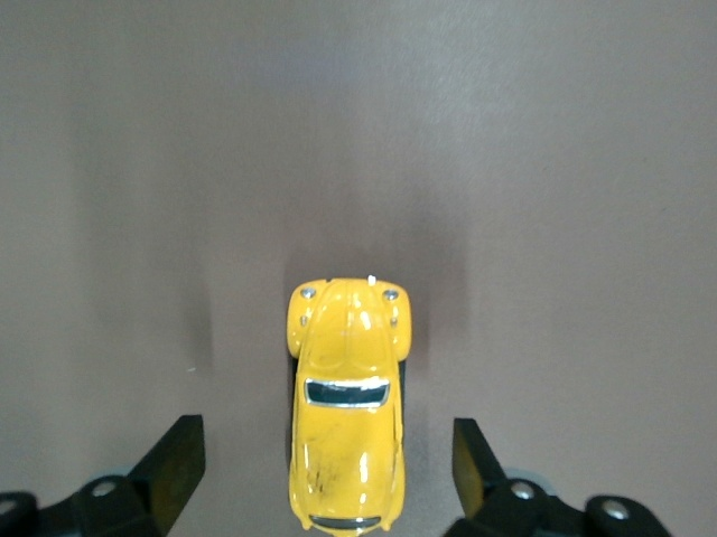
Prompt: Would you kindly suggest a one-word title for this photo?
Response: Approach

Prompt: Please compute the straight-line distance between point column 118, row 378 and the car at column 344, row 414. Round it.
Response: About 10 cm apart.

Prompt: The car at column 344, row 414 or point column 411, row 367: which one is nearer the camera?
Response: The car at column 344, row 414 is nearer.

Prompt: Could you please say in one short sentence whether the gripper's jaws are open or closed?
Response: The gripper's jaws are open.

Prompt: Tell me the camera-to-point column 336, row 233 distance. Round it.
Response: Roughly 18 cm from the viewpoint.

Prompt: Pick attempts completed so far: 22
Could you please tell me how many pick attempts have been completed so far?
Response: 22 pick attempts

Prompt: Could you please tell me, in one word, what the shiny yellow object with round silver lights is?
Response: Car

